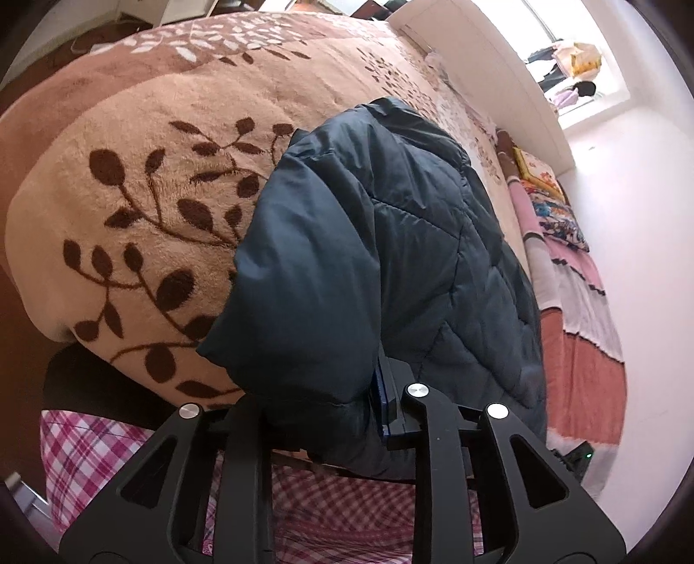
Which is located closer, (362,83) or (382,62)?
(362,83)

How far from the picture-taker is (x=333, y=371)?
0.258 ft

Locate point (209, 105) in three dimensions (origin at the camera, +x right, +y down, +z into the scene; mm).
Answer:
(-113, -145, 167)

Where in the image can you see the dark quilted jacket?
(391, 260)

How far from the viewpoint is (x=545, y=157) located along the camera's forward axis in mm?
1468

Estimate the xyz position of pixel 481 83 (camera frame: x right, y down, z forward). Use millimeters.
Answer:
(914, -1286, 1217)

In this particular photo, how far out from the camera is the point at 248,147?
7.19 inches

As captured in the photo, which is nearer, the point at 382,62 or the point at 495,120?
the point at 382,62

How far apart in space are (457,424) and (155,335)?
0.147 meters

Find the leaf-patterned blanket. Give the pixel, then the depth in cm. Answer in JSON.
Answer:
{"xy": [152, 208], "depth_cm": 12.3}

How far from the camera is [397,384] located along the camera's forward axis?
0.087 m

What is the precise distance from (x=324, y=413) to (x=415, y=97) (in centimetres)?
70.9

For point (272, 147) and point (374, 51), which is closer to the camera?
point (272, 147)

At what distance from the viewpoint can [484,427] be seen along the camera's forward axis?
6.2cm

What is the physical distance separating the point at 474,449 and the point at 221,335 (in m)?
0.088

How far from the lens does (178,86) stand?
0.489 feet

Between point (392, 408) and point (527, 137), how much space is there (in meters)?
2.184

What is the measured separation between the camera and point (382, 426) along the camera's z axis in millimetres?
69

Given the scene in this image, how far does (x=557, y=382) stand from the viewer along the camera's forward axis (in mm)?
489
